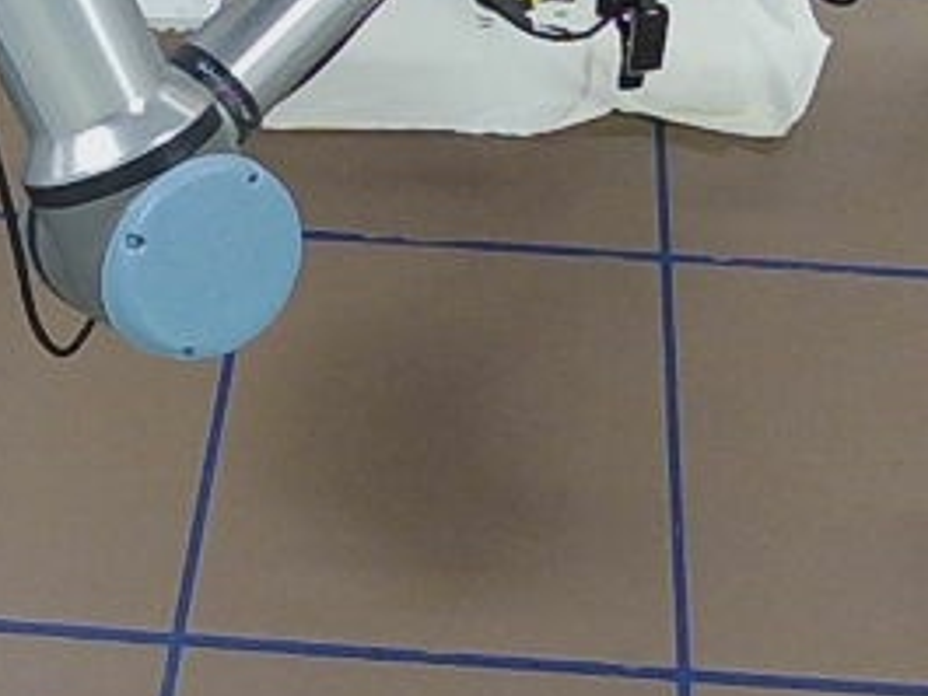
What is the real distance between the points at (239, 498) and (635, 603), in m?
0.34
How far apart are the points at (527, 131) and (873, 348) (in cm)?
40.0
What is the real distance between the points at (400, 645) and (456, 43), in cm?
66.3
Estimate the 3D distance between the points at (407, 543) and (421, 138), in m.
0.44
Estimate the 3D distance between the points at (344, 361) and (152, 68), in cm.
51.6
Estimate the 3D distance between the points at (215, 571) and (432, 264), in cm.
35.5
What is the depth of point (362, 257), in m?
1.24
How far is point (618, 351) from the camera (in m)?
1.18
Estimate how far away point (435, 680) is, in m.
1.00
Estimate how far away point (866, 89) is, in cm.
136.6
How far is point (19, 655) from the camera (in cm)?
101.2
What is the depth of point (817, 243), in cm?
124.8
